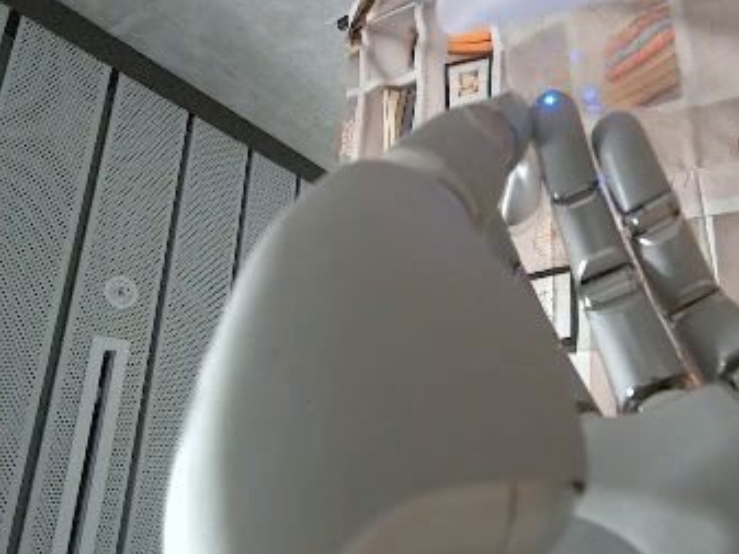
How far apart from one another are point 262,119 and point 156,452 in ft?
3.144

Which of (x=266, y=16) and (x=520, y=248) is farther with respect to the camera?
(x=266, y=16)

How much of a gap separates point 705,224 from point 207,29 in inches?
50.61

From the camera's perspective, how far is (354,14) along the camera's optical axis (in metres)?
1.115

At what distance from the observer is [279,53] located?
1446 mm

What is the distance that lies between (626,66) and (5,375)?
1.279m

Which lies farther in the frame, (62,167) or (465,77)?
(62,167)

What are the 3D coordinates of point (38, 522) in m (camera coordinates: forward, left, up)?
(1.167, 0.644, -0.463)

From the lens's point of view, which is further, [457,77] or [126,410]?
[126,410]

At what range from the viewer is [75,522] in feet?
3.985

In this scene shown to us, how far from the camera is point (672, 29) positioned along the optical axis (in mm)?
624

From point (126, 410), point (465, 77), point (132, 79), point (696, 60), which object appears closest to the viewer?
point (696, 60)

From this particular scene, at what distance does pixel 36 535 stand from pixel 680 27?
1456 mm

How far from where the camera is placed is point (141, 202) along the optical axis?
4.726ft

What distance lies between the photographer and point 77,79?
1.387 m

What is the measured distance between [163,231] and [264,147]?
0.456 metres

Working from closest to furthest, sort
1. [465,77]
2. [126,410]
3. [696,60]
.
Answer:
[696,60], [465,77], [126,410]

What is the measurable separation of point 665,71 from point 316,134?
130.4cm

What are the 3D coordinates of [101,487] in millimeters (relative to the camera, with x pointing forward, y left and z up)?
(1257, 573, -438)

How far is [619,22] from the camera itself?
2.250 feet

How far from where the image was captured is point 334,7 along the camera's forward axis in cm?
127.1

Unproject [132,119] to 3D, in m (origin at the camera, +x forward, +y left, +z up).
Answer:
(1.465, 0.578, 0.369)

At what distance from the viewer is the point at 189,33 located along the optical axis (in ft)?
4.659
